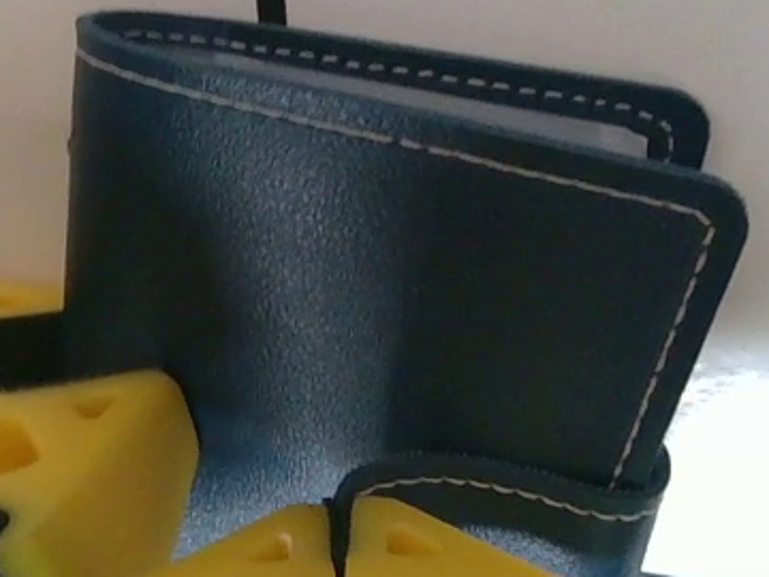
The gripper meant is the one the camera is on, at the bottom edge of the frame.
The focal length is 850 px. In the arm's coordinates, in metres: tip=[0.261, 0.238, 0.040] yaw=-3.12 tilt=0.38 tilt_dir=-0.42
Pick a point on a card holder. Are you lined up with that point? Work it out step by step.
Card holder: pixel (387, 253)
Spot straight below the gripper: (366, 502)
Offset right in the picture: about 0.003 m
Offset up in the picture: about 0.031 m
Picture right, in the arm's axes = (cos(yaw), sin(yaw)) = (cos(-3.12), sin(-3.12)) = (-1.000, -0.022)
Picture up, in the arm's axes = (-sin(yaw), cos(yaw)) = (0.022, -1.000)
Move = offset right * picture right + offset up * picture up = 0.003 * (-1.000, -0.022) + 0.031 * (0.022, -1.000) = (-0.002, -0.031) m
New position = tip + move = (0.261, 0.238) + (-0.002, -0.031) = (0.259, 0.207) m
Length of the move = sqrt((-0.002)^2 + (-0.031)^2) = 0.031 m
Lined up (within 0.02 m)? 0.031 >= 0.02, so no
